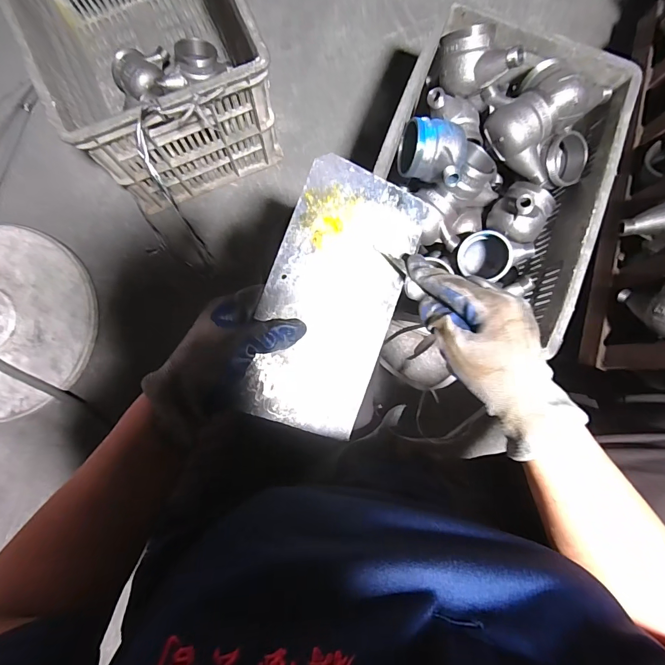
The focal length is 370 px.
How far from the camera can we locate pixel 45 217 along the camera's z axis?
0.763 meters

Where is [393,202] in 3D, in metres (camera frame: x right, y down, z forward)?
(0.057, -0.121, 0.349)

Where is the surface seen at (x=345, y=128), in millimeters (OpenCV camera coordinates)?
(27, -443, 811)

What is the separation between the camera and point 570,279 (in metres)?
0.530

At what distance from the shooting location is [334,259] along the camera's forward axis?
0.338 meters

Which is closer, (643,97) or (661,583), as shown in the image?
(661,583)

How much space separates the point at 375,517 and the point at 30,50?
2.403ft

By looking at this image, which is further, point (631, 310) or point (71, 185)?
point (71, 185)

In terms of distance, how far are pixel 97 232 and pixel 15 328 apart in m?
0.235

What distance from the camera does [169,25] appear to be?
803 millimetres

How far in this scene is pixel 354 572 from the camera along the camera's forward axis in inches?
6.87

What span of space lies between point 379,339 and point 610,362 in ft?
1.708

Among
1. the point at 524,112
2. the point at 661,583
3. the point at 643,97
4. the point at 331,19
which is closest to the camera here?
the point at 661,583

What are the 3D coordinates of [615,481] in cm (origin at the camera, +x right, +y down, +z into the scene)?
(20.6, 10.8, 27.2)

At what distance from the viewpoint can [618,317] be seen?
25.00 inches

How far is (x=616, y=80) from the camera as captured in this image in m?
0.573

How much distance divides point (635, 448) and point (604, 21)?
97.2 cm

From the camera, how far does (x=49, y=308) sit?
72.3cm

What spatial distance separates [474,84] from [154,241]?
0.638m

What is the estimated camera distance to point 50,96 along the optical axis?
51.3cm

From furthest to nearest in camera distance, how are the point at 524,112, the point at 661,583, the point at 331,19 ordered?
the point at 331,19, the point at 524,112, the point at 661,583

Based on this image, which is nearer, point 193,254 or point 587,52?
point 587,52

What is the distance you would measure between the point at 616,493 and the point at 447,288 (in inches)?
7.49
